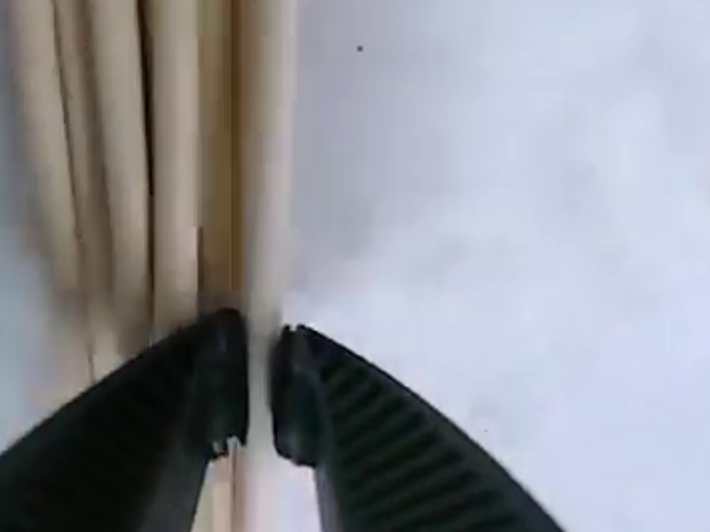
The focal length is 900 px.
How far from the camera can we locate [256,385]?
13.3 centimetres

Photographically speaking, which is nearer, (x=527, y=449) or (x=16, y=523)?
(x=16, y=523)

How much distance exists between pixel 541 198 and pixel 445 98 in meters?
0.021

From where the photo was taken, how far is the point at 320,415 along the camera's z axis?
11.3cm

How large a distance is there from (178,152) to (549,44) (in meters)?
0.055

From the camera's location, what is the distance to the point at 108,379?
0.369 feet

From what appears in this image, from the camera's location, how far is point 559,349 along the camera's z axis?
144mm

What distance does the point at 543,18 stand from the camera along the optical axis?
128 millimetres

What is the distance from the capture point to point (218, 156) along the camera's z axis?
0.405 ft

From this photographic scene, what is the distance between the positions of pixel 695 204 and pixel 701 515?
53mm

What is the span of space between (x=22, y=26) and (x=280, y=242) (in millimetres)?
45

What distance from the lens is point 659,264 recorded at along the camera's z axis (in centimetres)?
14.2

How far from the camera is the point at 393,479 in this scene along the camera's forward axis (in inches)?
3.94

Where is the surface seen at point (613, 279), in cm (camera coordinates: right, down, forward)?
(3.9, 0.2, 14.2)

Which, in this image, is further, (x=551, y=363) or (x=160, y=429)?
(x=551, y=363)

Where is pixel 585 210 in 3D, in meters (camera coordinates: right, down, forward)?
(0.035, -0.009, 0.138)

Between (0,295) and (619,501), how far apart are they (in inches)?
4.06

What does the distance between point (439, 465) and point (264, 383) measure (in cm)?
3.9

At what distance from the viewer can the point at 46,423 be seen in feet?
0.342

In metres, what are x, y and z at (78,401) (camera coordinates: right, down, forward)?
(-0.033, 0.016, 0.108)
